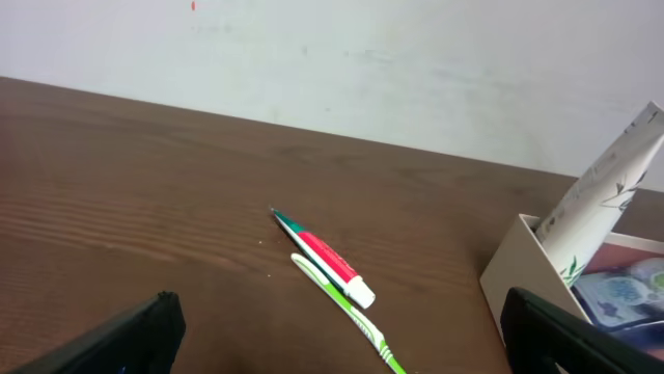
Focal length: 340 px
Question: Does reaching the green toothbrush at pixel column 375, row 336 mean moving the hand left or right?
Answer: Right.

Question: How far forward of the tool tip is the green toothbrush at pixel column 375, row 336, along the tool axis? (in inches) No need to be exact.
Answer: 5 in.

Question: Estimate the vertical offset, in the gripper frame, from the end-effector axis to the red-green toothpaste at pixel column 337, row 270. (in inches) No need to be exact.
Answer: Down 5 in.

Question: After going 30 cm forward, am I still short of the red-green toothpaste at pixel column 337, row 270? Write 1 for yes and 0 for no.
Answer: 0

